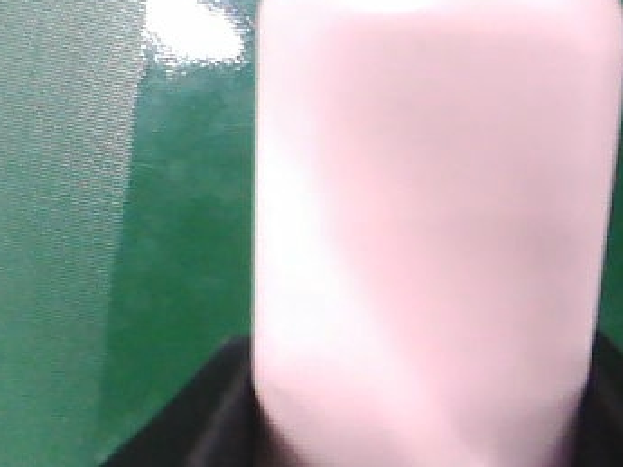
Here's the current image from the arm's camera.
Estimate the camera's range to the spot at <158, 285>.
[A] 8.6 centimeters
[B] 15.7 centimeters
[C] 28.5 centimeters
C
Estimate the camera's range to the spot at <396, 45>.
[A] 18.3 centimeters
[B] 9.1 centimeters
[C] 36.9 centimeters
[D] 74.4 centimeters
B
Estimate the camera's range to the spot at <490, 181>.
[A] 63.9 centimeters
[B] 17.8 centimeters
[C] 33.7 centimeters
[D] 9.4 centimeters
D
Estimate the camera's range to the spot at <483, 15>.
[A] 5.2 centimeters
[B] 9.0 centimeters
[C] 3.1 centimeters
B
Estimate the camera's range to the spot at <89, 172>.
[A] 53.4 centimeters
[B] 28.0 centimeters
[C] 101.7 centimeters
B
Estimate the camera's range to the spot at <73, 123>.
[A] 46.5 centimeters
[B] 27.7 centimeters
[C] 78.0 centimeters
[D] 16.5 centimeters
B
